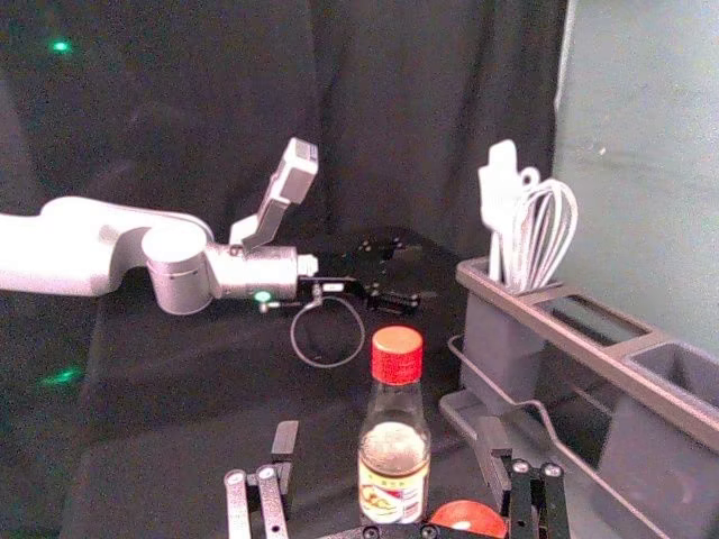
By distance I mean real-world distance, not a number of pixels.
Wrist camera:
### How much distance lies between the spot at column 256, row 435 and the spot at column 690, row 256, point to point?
Straight line: 756 mm.

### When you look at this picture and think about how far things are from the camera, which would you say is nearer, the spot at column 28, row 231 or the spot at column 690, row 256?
The spot at column 28, row 231 is closer to the camera.

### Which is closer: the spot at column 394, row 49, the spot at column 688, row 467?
The spot at column 688, row 467 is nearer the lens.

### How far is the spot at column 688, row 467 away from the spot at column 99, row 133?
844 mm or so.

